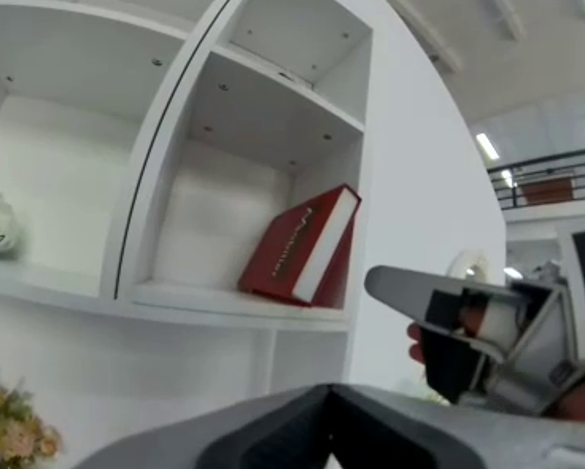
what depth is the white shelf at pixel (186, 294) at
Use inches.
Approx. 8.9 inches
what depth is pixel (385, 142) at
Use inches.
Approx. 31.0 inches
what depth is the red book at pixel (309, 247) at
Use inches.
Approx. 11.8 inches
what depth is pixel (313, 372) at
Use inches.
Approx. 14.3 inches
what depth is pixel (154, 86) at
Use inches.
Approx. 13.2 inches
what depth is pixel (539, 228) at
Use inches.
Approx. 86.2 inches
